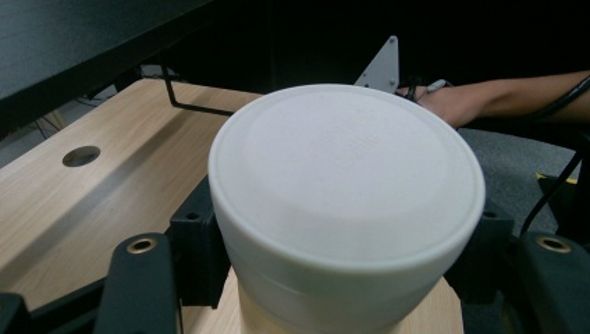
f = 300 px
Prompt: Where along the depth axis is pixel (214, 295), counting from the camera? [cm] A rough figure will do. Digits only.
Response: 8

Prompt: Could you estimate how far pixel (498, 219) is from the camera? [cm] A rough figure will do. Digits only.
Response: 7

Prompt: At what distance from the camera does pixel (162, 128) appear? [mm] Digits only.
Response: 493

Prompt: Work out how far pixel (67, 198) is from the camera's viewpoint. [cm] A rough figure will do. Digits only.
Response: 38

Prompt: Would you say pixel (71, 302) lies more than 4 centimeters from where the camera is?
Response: Yes.

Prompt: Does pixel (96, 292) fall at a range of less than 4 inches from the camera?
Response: Yes.

